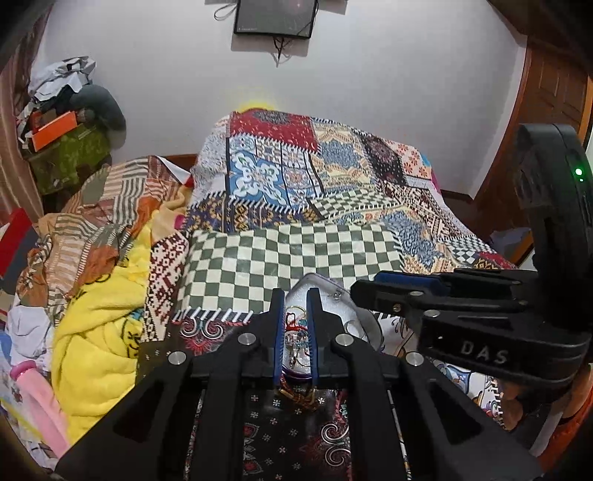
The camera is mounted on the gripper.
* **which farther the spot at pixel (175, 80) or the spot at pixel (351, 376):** The spot at pixel (175, 80).
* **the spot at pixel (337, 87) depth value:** 43.8 inches.
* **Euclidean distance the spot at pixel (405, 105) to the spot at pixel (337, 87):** 19.4 inches.
